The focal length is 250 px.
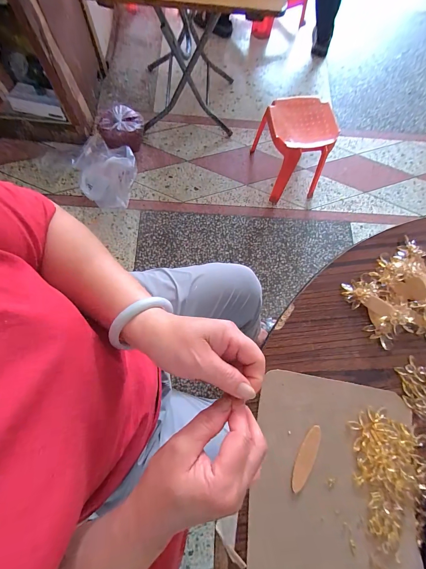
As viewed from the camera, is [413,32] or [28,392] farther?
[413,32]

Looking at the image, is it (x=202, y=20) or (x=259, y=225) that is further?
(x=202, y=20)

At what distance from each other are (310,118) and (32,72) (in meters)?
1.219

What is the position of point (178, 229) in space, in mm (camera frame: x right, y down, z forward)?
(-162, -258, 1180)

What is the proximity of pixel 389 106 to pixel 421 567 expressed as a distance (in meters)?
1.827

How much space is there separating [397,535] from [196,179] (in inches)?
50.79

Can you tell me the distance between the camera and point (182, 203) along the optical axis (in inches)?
48.15

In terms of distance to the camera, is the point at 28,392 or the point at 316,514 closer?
the point at 28,392

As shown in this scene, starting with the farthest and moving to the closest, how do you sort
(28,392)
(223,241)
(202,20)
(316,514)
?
(202,20), (223,241), (316,514), (28,392)

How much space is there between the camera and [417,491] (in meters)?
0.282

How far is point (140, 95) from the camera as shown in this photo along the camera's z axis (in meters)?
1.421

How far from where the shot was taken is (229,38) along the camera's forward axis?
5.115 ft

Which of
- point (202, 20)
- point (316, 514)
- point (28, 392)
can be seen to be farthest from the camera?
point (202, 20)

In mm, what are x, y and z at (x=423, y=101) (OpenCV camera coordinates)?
(1163, -1009, 1383)

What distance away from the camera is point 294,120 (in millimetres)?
1028

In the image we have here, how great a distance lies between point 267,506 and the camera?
0.898ft

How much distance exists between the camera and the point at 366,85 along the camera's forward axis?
139.9cm

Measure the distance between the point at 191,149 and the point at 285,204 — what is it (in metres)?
0.556

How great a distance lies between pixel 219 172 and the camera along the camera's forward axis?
131.5cm

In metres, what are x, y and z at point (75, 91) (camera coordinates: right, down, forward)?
(-0.643, -0.905, 1.176)

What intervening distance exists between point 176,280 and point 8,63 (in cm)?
132.8

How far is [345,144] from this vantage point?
1.297 m

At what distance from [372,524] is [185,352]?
287mm
